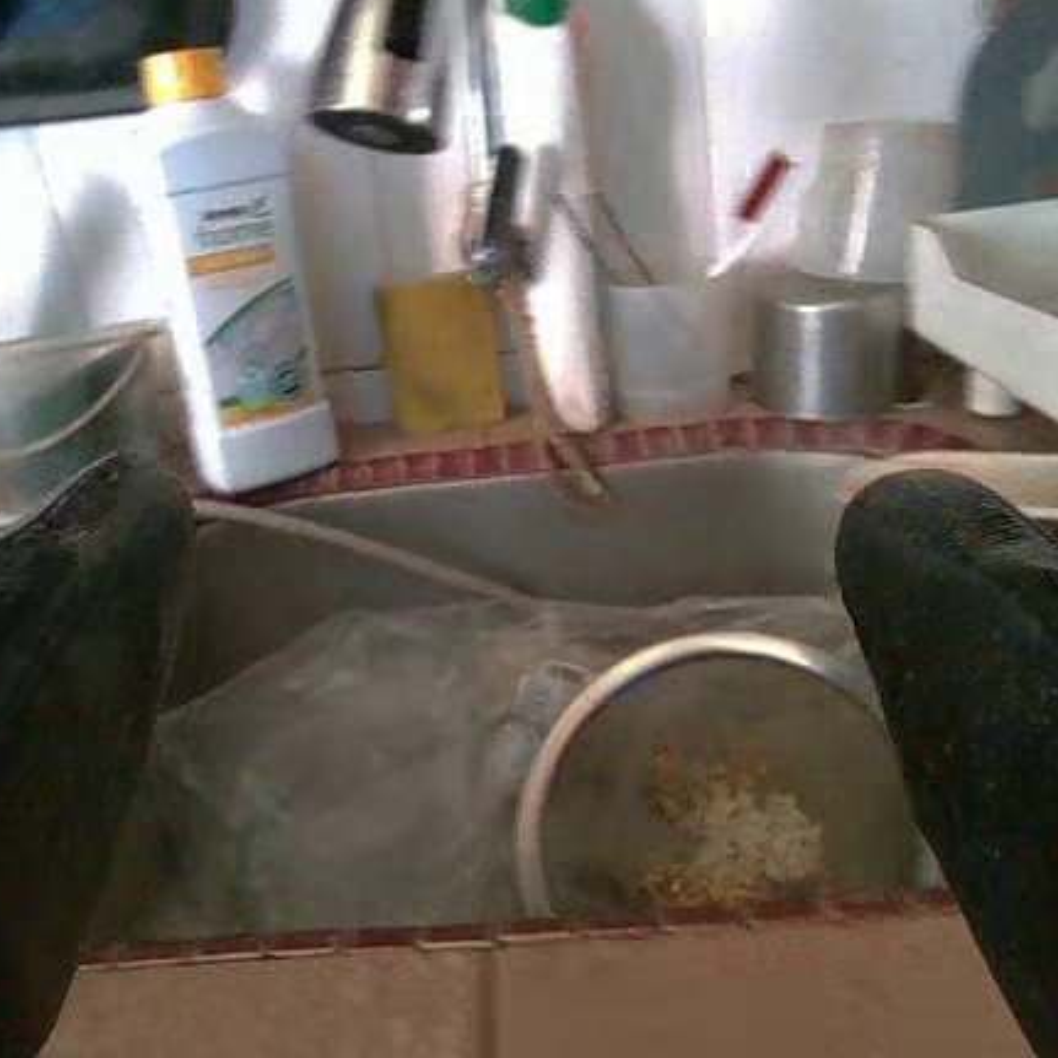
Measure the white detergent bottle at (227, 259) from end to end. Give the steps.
Physical size ~ 22.5 cm
Edges: (190, 49), (267, 482)
Apparent size = sqrt((267 - 190)**2 + (482 - 49)**2) = 440 px
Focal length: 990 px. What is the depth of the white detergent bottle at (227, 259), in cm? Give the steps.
Depth = focal length * physical size / apparent size = 990 * 22.5 / 440 = 50.6 cm
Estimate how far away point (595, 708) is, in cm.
47.0
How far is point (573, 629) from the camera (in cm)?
52.5
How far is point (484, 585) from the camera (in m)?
0.557
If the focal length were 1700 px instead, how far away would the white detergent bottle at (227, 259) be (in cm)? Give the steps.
Depth = focal length * physical size / apparent size = 1700 * 22.5 / 440 = 86.9 cm
